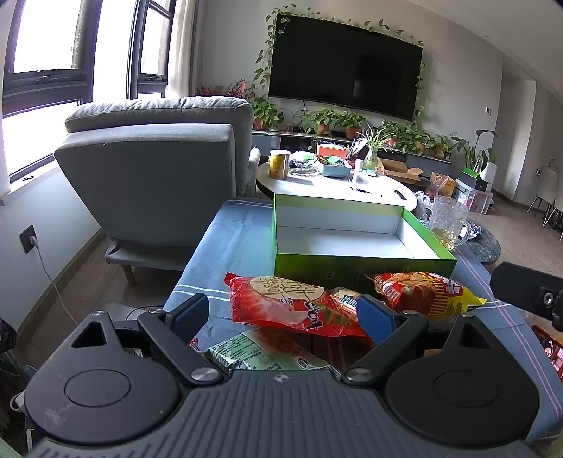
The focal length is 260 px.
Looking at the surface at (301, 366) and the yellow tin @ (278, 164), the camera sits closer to the surface at (301, 366).
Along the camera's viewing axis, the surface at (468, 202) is 2301 mm out.
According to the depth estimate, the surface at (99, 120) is 542 mm from the camera.
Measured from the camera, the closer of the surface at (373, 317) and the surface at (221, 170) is the surface at (373, 317).
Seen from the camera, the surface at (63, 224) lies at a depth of 897 mm.
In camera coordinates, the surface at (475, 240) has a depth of 971 mm.
